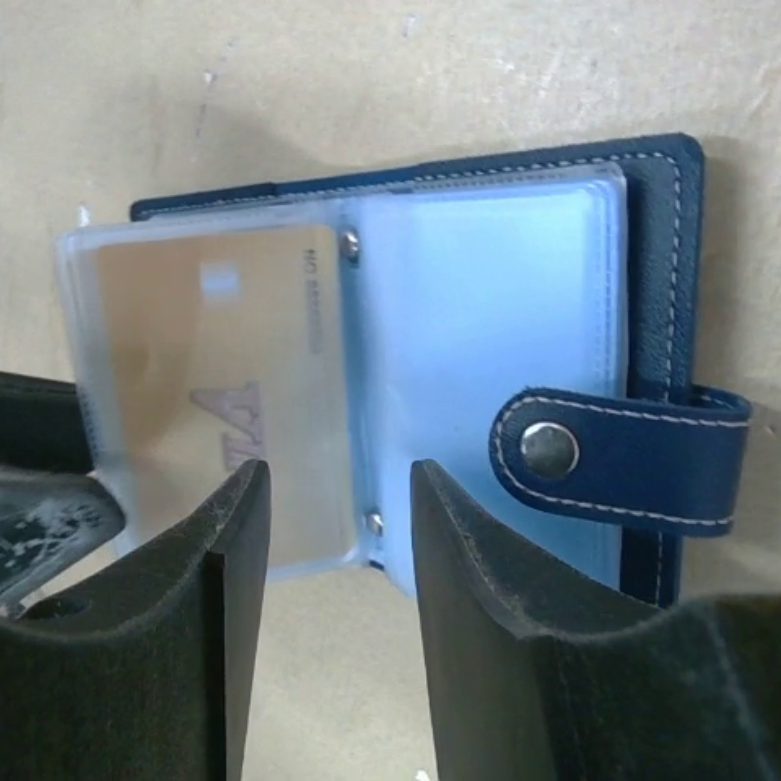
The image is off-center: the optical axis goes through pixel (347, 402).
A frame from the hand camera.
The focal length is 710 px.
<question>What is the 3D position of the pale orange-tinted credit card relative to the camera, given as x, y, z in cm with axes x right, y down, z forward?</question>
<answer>(-2.7, -2.2, 15.3)</answer>
